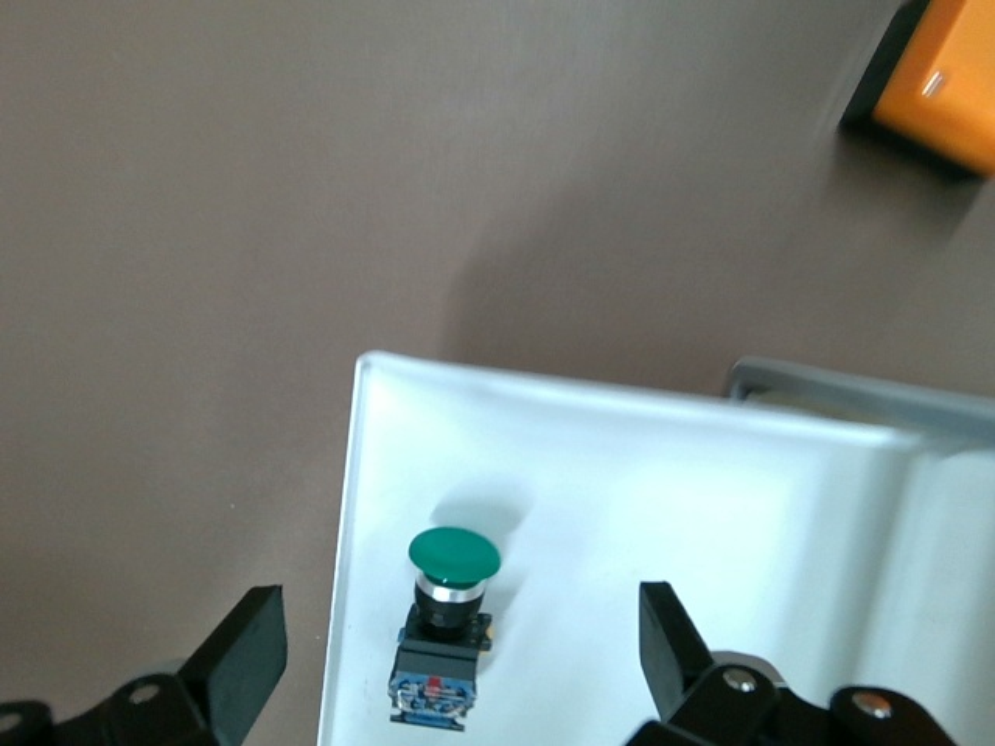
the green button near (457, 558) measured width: 3.7 cm
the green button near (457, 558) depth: 24.4 cm
